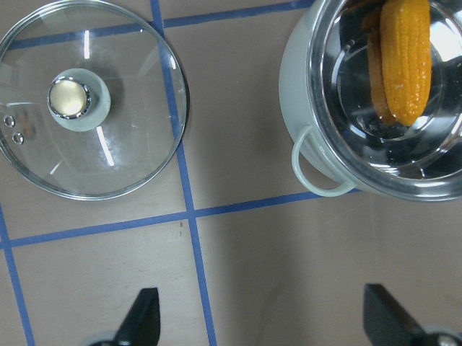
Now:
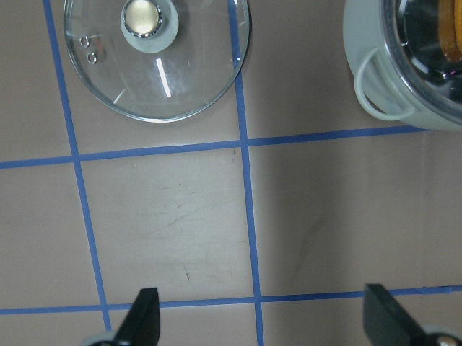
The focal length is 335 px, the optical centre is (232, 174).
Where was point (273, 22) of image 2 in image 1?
[211, 92]
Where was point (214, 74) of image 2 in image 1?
[154, 146]
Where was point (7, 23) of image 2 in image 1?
out of view
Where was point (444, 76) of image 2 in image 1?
[381, 139]
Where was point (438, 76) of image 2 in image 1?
[375, 140]
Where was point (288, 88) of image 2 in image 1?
[231, 156]
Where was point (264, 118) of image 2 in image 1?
[210, 187]
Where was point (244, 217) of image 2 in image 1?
[197, 292]
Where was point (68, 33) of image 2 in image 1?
out of view
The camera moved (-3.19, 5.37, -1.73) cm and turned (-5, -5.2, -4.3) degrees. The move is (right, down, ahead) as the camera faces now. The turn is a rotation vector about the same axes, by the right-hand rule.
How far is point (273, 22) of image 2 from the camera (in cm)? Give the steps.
Match in image 1: (211, 92)
Lens distortion: small
Corrected for the turn = (211, 92) rotated by (5, 5.2, 4.3) degrees = (249, 60)
Parallax in y = 60 - 22 = 38 px
Pixels from centre = 60 - 174 = -114 px
Depth = (focal length * move down - pixels from centre * move ahead) / parallax = (335 * 5.37 - (-114) * (-1.73)) / 38 = (1798.95 - 197.22) / 38 = 1601.73 / 38 = 42.2 cm
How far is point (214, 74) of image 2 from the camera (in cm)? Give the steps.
Match in image 1: (154, 146)
Lens distortion: small
Corrected for the turn = (154, 146) rotated by (5, 5.2, 4.3) degrees = (188, 112)
Parallax in y = 112 - 74 = 38 px
Pixels from centre = 112 - 174 = -62 px
Depth = (focal length * move down - pixels from centre * move ahead) / parallax = (335 * 5.37 - (-62) * (-1.73)) / 38 = (1798.95 - 107.26) / 38 = 1691.69 / 38 = 44.5 cm
